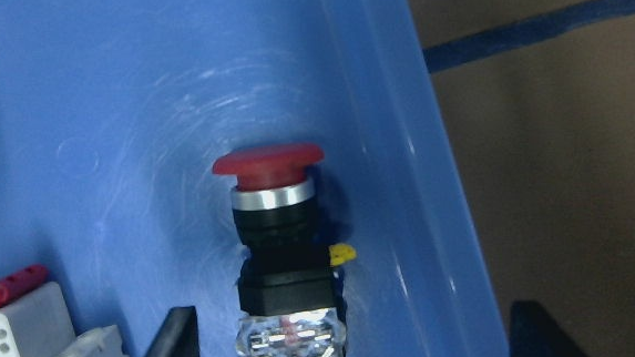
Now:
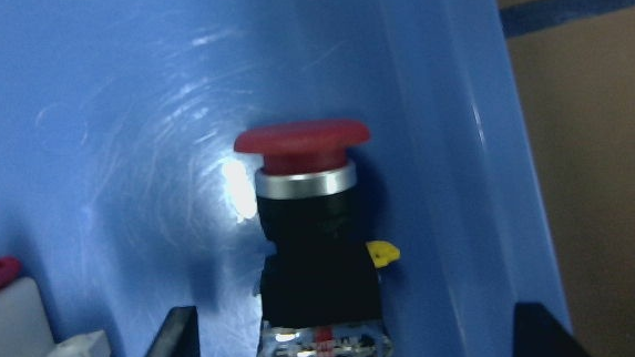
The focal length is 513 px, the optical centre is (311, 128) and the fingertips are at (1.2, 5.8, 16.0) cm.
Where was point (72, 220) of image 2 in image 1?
[88, 232]
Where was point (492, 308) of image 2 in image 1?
[437, 297]
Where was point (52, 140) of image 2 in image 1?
[70, 167]
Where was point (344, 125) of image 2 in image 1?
[301, 149]
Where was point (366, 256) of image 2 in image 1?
[323, 255]
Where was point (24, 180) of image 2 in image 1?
[48, 200]
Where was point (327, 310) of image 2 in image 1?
[292, 301]
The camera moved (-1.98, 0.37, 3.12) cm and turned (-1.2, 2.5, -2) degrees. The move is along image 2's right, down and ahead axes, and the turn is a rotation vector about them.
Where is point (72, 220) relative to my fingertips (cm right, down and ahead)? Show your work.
Same point in image 1: (88, 232)
Lens distortion: small
Corrected for the turn = (88, 232) rotated by (1.2, -2.5, 2) degrees = (58, 215)
Shift in x = 58 − 72 = -14 px
Pixels from centre = 58 − 311 = -253 px
Depth = (focal length × move right − pixels from centre × move ahead) / shift = (513 × (-1.98) − (-253) × 3.12) / (-14) = (-1015.74 − (-789.36)) / (-14) = -226.38 / (-14) = 16.2 cm
Right of the camera = (x − centre x) × depth / focal length = (72 − 311) × 16.2 / 513 = -7.5 cm
Down from the camera = (y − centre y) × depth / focal length = (220 − 128) × 16.2 / 513 = 2.9 cm
From the fingertips = (right, down, depth) − fingertips = (-7.5, 2.9, 16.2) − (1.2, 5.8, 16.0) = (-8.7, -2.9, 0.2) cm
Would closing now pinch that exact spot? no
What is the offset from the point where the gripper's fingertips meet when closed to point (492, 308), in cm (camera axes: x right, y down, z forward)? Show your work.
Same point in image 1: (437, 297)
Lens distortion: small
Corrected for the turn = (437, 297) rotated by (1.2, -2.5, 2) degrees = (407, 287)
Shift in x = 407 − 492 = -85 px
Pixels from centre = 407 − 311 = 96 px
Depth = (focal length × move right − pixels from centre × move ahead) / shift = (513 × (-1.98) − 96 × 3.12) / (-85) = (-1015.74 − 299.52) / (-85) = -1315.26 / (-85) = 15.5 cm
Right of the camera = (x − centre x) × depth / focal length = (492 − 311) × 15.5 / 513 = 5.5 cm
Down from the camera = (y − centre y) × depth / focal length = (308 − 128) × 15.5 / 513 = 5.4 cm
From the fingertips = (right, down, depth) − fingertips = (5.5, 5.4, 15.5) − (1.2, 5.8, 16.0) = (4.3, -0.4, -0.5) cm
Would closing now pinch that exact spot? maybe
